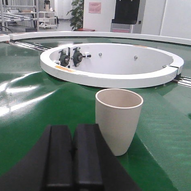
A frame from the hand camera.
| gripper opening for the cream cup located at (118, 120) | 6.9 centimetres |
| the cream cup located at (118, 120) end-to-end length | 11.6 centimetres |
